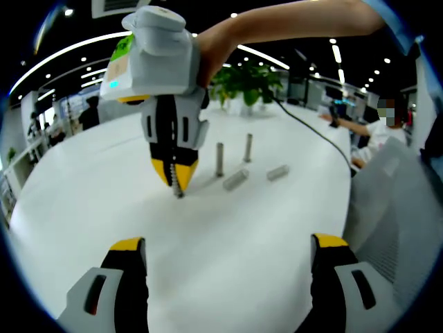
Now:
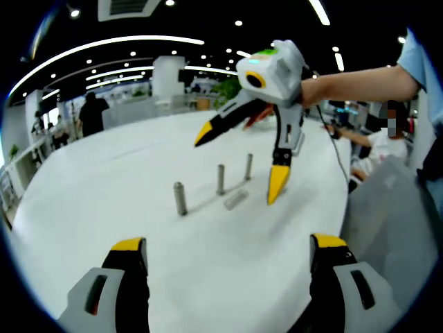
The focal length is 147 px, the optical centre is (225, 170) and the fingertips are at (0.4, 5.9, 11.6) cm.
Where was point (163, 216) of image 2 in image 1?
[160, 200]
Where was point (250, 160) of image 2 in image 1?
[249, 141]
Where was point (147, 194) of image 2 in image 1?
[143, 180]
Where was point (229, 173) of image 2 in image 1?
[228, 154]
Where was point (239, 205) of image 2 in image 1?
[239, 186]
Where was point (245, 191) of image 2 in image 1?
[245, 172]
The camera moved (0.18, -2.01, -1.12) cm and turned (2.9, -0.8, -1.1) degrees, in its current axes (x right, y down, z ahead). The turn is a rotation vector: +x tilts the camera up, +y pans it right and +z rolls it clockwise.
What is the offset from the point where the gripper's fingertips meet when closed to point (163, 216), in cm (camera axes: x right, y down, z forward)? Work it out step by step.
Same point in image 1: (160, 200)
Lens distortion: too large to triangulate
Depth by eye ≈ 21.3 cm
Right of the camera ≈ -10.1 cm
Down from the camera ≈ 7.4 cm
From the fingertips = (right, down, depth) - fingertips = (-10.1, 7.4, 21.3) - (0.4, 5.9, 11.6) = (-10.5, 1.5, 9.7) cm
Between the fingers? no
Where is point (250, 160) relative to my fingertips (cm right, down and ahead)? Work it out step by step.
Same point in image 1: (249, 141)
Lens distortion: small
Without the rotation = (249, 141) rotated by (-2.9, 0.8, 1.1) degrees = (251, 149)
Disparity in y = 149 - 160 = -11 px
Pixels from centre = 149 - 170 = -21 px
Depth = (focal length * move down - pixels from centre * move ahead) / disparity = (147 * (-2.01) - (-21) * (-1.12)) / (-11) = (-295.47 - 23.52) / (-11) = -318.99 / (-11) = 29.0 cm
Right of the camera = (x - centre x) * depth / focal length = (250 - 225) * 29.0 / 147 = 4.9 cm
Down from the camera = (y - centre y) * depth / focal length = (160 - 170) * 29.0 / 147 = -2.0 cm
From the fingertips = (right, down, depth) - fingertips = (4.9, -2.0, 29.0) - (0.4, 5.9, 11.6) = (4.5, -7.9, 17.4) cm
Between the fingers? no
